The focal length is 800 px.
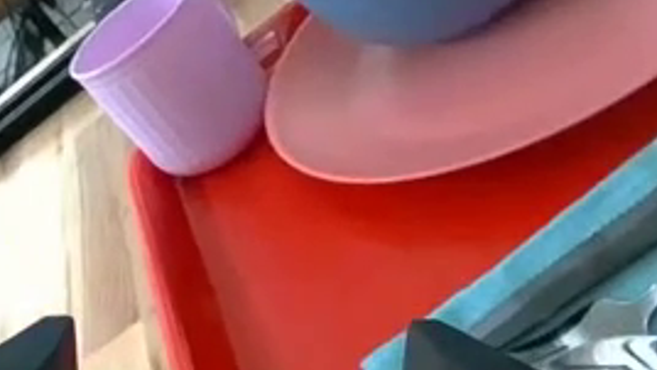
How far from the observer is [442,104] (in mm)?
381

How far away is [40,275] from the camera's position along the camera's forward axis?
496 millimetres

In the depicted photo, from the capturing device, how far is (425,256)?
0.32m

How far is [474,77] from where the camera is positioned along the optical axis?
1.248ft

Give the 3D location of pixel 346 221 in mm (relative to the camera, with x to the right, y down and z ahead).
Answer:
(7, 17, 361)

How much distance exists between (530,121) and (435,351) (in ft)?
0.79

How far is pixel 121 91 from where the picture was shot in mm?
415

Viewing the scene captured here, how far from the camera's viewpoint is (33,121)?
73.0cm

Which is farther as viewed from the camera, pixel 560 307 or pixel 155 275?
pixel 155 275

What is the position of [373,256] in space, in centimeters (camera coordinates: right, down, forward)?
(1.7, 2.9, 33.3)

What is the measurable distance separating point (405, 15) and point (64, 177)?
1.086ft

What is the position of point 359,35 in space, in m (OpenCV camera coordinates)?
(0.013, -0.071, 0.394)

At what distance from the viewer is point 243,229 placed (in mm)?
401

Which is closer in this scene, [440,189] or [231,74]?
[440,189]

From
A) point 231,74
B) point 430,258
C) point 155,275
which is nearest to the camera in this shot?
point 430,258

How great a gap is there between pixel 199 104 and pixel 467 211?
0.565ft

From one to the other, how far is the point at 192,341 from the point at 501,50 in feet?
0.63

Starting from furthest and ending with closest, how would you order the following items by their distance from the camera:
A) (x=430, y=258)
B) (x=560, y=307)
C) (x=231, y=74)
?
(x=231, y=74), (x=430, y=258), (x=560, y=307)

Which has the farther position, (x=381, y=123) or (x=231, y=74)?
(x=231, y=74)

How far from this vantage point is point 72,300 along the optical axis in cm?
44.9

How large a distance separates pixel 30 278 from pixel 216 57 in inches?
7.87

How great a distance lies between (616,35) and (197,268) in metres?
0.21

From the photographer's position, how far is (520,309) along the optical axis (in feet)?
0.86
